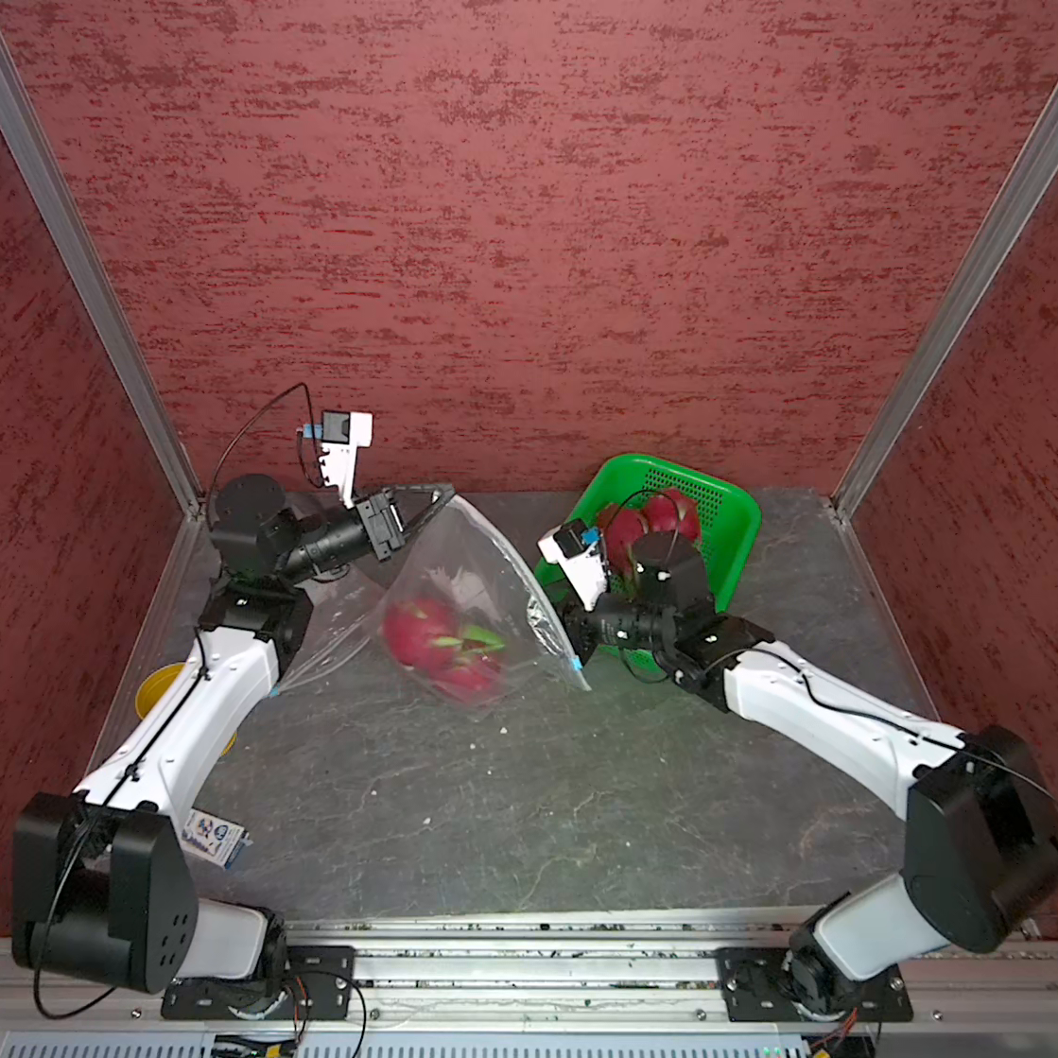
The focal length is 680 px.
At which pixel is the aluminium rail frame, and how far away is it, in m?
(628, 995), 0.754 m
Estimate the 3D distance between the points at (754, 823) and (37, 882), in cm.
78.3
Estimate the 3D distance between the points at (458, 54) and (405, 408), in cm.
49.2
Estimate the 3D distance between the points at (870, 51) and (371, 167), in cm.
57.0
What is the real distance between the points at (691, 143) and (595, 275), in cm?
18.9
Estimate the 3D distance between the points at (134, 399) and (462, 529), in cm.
67.7
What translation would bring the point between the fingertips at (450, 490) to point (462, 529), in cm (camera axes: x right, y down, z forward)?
1.2, 3.8, 2.3
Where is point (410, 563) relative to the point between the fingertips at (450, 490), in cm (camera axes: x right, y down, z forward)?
-4.9, 7.4, 7.3
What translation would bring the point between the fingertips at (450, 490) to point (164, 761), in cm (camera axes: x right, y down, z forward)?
-18.1, 20.9, -23.1
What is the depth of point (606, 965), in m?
0.773
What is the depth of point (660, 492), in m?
1.146
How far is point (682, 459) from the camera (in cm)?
119.2
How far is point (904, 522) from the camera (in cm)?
110.6
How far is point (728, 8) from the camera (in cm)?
71.4
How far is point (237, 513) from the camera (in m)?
0.570
